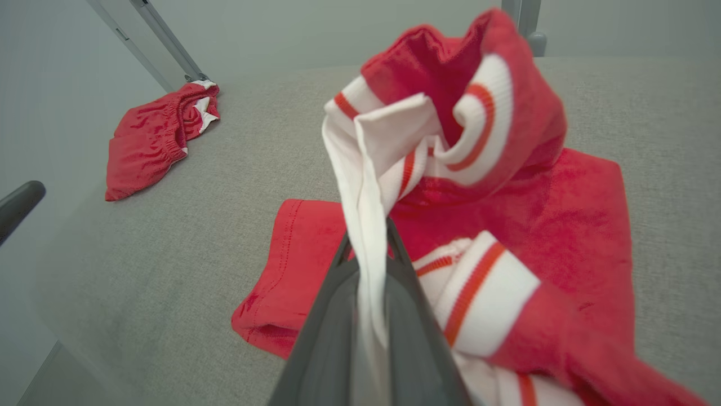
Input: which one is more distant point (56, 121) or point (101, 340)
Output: point (56, 121)
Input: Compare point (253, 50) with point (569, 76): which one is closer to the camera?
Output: point (569, 76)
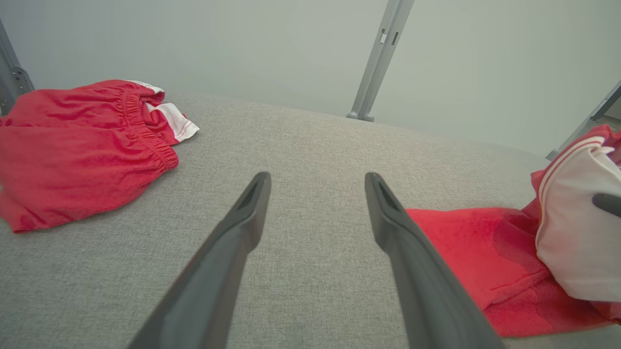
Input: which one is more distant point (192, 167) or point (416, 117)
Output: point (416, 117)
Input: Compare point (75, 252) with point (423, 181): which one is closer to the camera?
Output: point (75, 252)
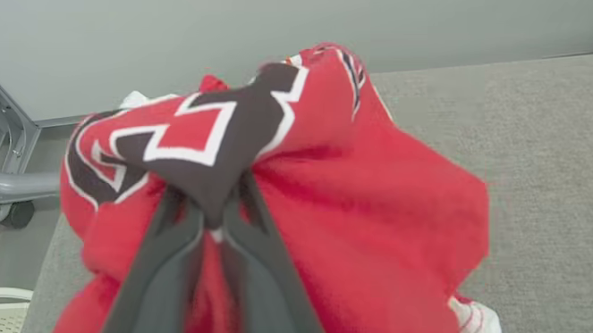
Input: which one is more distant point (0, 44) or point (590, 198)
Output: point (0, 44)
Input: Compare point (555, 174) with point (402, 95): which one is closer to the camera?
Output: point (555, 174)
